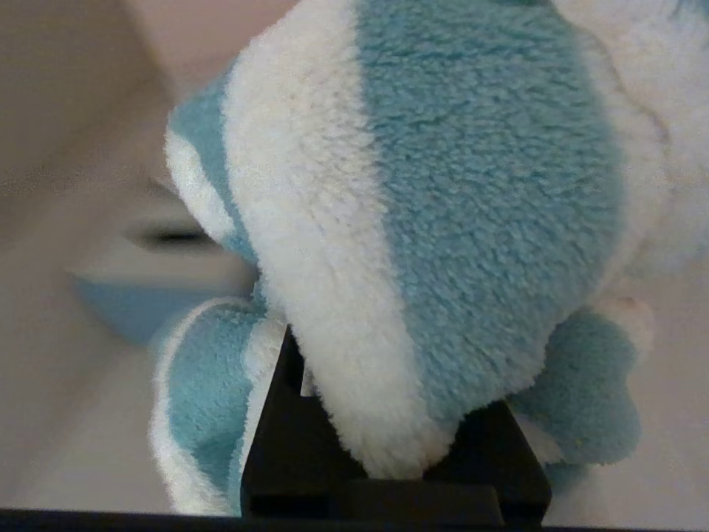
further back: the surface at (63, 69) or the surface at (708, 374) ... surface at (63, 69)
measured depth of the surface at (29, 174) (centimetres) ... 36.1
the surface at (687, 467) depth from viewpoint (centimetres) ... 25.9
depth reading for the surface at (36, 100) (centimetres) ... 36.5
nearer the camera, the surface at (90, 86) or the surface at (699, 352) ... surface at (699, 352)
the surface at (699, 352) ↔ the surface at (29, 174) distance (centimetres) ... 48.3
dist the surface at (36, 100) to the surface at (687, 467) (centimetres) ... 49.8
